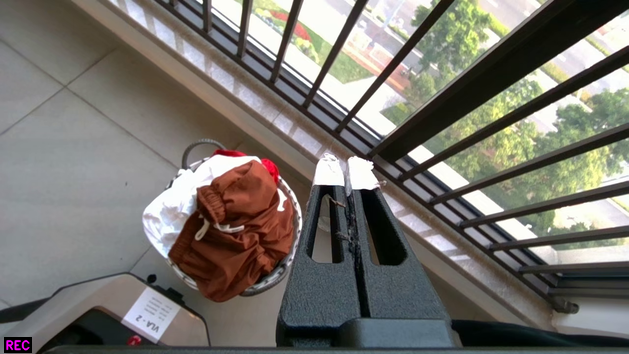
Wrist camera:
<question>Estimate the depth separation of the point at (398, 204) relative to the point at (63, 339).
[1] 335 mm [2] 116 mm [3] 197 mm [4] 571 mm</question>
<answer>[1]</answer>
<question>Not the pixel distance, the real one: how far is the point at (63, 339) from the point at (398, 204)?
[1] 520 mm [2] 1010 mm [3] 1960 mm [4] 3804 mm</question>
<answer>[2]</answer>
